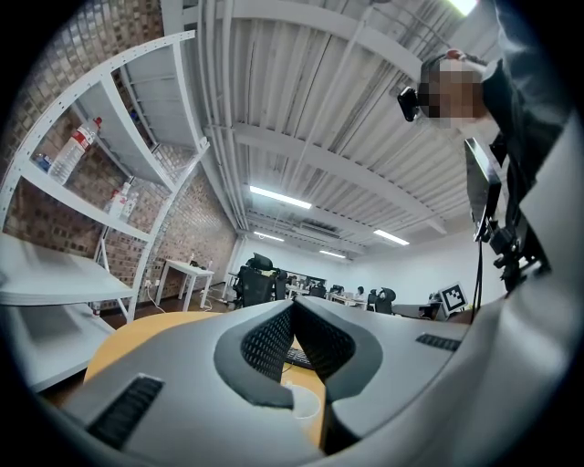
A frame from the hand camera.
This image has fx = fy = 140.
How much distance separates the camera from the surface at (209, 244)? Tell me briefly. 9.9 feet.
What's the distance from my viewpoint to the surface at (415, 198)? Answer in a sentence. The surface at (415, 198) sits about 7.1 feet away.
depth of the surface at (359, 284) relative to the surface at (380, 209), how much more
Tell me briefly. Looks like 5.3 feet.
How far away does the surface at (366, 128) sit from the point where this was shot? Tell me briefly. Estimated at 4.5 feet.
